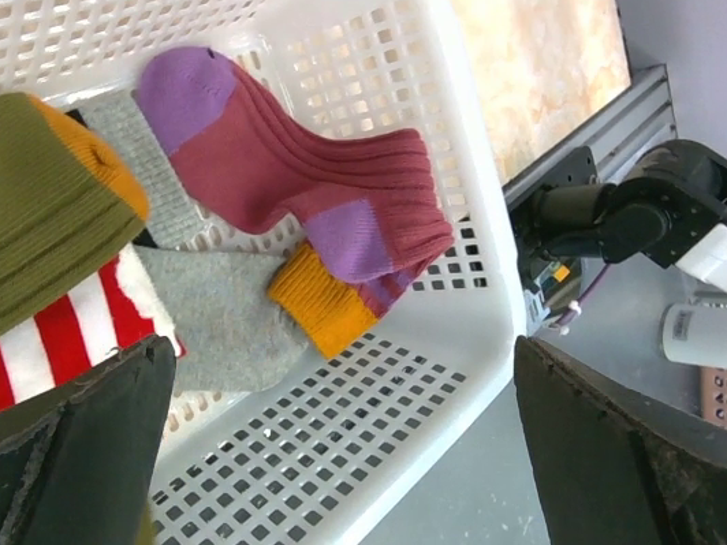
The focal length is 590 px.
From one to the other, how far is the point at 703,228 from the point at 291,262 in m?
0.285

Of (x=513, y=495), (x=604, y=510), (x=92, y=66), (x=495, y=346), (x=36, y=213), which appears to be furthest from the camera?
(x=513, y=495)

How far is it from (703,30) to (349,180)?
1.816 ft

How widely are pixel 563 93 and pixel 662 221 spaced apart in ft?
0.652

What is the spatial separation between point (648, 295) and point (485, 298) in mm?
432

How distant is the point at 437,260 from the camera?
0.352 metres

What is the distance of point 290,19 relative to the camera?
0.317 metres

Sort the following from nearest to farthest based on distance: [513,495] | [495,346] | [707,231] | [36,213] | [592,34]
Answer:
1. [36,213]
2. [495,346]
3. [707,231]
4. [513,495]
5. [592,34]

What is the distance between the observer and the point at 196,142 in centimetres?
29.6

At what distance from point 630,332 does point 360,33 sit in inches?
19.90

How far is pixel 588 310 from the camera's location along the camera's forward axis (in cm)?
60.4

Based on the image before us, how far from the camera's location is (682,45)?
67.8 centimetres

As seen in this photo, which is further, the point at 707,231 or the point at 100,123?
the point at 707,231

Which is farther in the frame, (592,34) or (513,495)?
(592,34)

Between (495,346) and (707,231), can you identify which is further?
(707,231)

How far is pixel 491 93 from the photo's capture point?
48.9 cm

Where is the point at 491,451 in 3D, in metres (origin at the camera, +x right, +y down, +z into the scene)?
(0.108, 0.152, 0.504)

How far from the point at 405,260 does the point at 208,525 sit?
0.520ft

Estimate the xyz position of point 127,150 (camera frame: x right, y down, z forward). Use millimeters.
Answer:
(-112, -58, 277)

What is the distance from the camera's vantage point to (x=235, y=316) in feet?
1.065

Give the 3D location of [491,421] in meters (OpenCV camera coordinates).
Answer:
(0.108, 0.126, 0.504)

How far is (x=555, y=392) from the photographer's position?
122 millimetres

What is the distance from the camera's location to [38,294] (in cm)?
22.6
